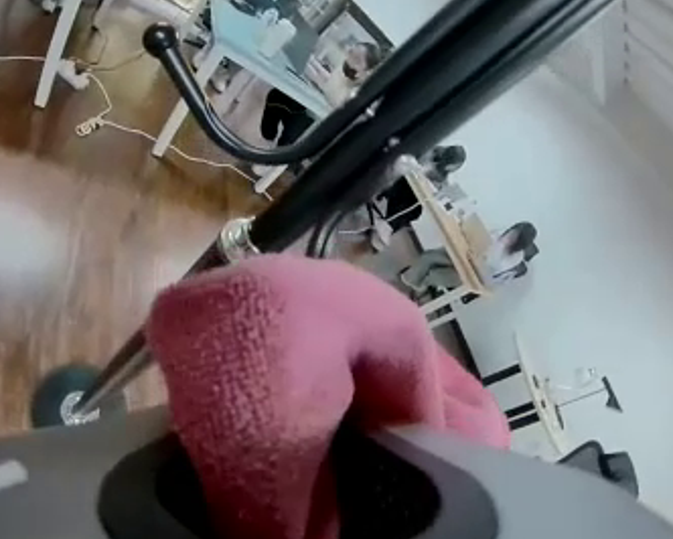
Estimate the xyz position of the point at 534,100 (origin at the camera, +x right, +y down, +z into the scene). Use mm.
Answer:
(2281, -1835, 2865)

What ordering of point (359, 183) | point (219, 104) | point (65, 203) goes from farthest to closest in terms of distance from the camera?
1. point (219, 104)
2. point (65, 203)
3. point (359, 183)

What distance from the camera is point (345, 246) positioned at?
102.62 inches

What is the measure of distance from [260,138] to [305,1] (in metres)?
1.93

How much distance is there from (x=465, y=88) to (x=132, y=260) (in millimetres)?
1300

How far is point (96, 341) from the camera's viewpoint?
0.85 m

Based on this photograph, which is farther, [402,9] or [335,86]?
[402,9]

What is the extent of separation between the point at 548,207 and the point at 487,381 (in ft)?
5.70

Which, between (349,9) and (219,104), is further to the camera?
(349,9)

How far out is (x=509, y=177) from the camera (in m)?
2.97

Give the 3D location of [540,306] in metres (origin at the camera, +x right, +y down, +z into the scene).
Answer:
(1.875, 0.375, 2.603)

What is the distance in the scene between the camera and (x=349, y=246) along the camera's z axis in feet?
8.70

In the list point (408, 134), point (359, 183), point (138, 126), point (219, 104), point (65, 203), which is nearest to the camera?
point (408, 134)

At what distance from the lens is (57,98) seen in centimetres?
103.8

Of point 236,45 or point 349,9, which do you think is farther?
point 349,9

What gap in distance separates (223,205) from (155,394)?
3.471ft

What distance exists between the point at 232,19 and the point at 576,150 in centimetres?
321.9

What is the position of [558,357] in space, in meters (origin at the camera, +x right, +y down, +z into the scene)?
(1.961, 0.810, 2.420)

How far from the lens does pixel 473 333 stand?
3005mm

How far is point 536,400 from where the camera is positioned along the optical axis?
1.71m

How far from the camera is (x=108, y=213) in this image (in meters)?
1.07

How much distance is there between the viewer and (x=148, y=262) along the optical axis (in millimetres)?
1128

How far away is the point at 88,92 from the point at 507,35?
2.01 m
